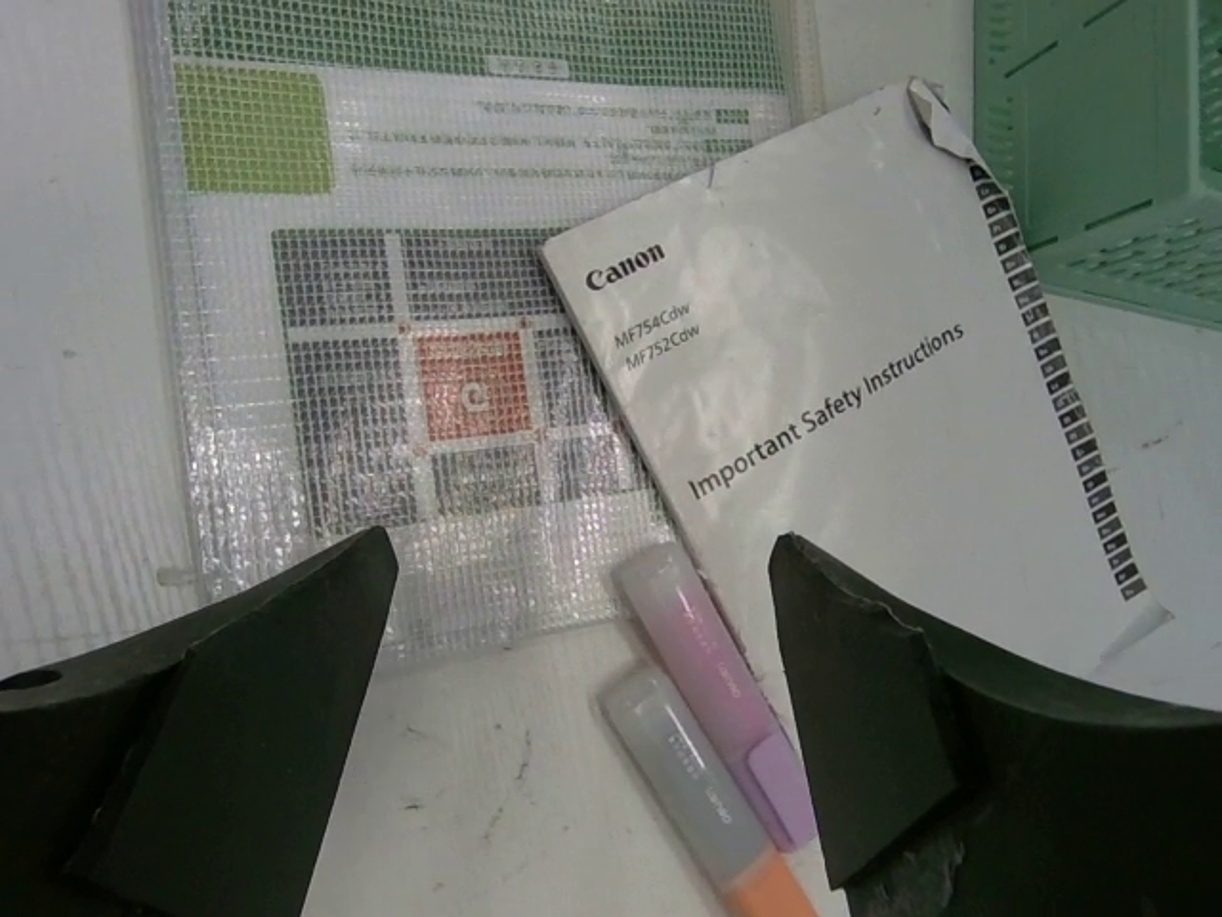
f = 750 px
### In the real world, how wide is the pink marker? Reply in plain English.
roughly 23 mm

### What does the pink marker measure lengthwise? Reply in plain English.
I'd say 115 mm.

### What's the 3D distance the pink marker at <659, 583> to the white booklet at <816, 329>? Reply in plain English.
It's about 108 mm.

